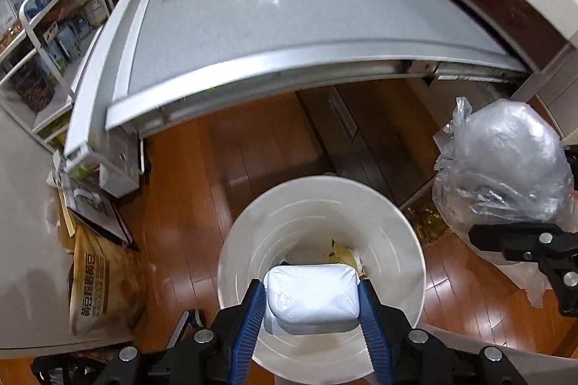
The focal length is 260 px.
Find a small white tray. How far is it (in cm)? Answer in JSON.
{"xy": [312, 303], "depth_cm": 11.0}
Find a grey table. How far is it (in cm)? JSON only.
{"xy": [312, 34], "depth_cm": 13.9}
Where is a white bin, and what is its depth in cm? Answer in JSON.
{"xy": [244, 246], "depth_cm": 35.5}
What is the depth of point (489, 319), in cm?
82.3
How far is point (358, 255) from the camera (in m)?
0.479
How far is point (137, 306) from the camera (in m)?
0.665
